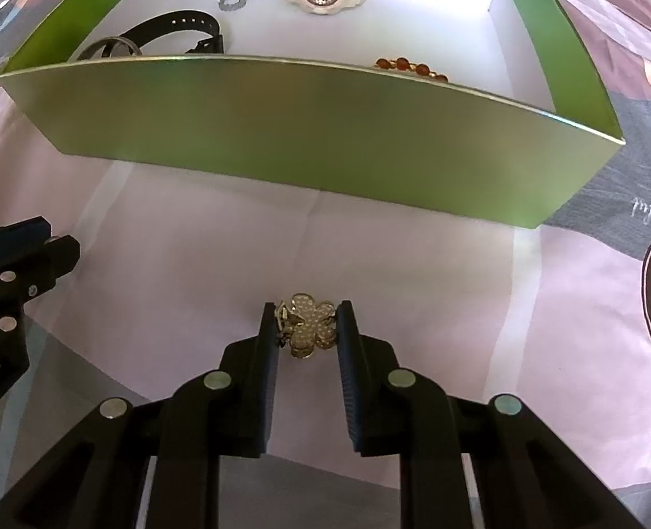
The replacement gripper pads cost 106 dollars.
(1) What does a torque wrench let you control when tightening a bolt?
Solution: The tightening torque
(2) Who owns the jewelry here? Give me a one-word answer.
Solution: Unknown
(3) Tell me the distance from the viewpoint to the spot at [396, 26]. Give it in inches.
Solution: 7.6
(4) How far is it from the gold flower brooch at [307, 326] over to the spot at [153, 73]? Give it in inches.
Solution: 4.0
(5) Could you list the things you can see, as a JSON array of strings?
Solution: ["green box", "flower-shaped ornament", "black strap", "red-brown beads", "black gripper jaws", "pink and grey fabric"]
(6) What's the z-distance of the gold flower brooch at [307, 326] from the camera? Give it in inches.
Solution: 4.6
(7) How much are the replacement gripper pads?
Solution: 106 dollars
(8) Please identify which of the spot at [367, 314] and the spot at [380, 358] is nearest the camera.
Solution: spot at [380, 358]
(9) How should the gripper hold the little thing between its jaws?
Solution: Gently, without crushing it
